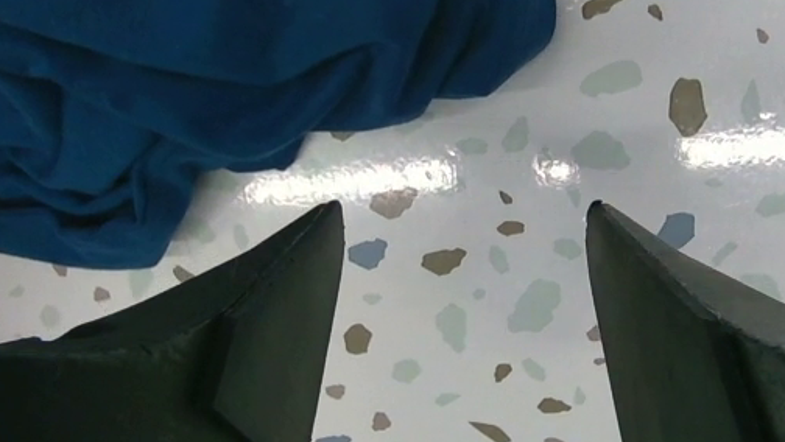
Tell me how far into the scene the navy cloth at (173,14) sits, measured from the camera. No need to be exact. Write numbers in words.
Seventeen centimetres

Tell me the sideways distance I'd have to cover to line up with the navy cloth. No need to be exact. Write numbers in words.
Eight centimetres to the left

